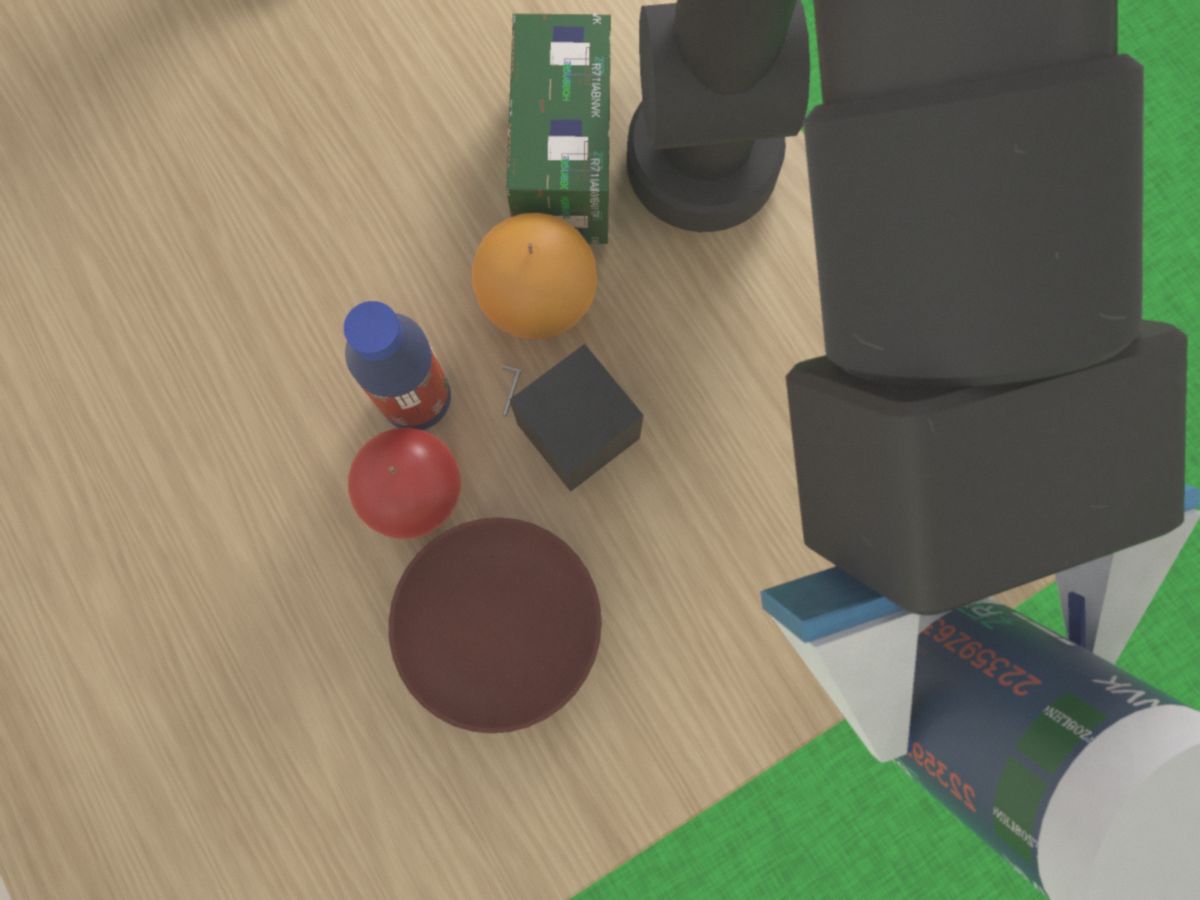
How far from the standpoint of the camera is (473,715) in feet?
1.966

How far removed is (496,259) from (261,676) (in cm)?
30.0

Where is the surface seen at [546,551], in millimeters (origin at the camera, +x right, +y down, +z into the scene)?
(-34, 64, 625)

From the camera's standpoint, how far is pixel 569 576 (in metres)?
0.622

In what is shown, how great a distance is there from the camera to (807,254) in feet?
2.266

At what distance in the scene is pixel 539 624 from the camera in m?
0.627

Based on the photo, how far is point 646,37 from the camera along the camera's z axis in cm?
57.9

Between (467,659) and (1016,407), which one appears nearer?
(1016,407)

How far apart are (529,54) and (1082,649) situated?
51.8 centimetres

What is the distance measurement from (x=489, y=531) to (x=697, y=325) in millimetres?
200

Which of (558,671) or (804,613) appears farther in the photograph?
(558,671)

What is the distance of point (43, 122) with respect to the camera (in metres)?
0.715

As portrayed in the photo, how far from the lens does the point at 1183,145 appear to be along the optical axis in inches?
61.46

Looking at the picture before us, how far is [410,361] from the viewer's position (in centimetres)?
56.4

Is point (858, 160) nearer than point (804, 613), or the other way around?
point (858, 160)

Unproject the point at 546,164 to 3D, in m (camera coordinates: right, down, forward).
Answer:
(-0.034, -0.179, 0.622)

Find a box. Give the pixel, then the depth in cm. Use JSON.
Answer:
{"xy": [560, 120], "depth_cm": 62.9}

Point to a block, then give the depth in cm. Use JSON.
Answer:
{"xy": [577, 417], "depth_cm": 60.2}
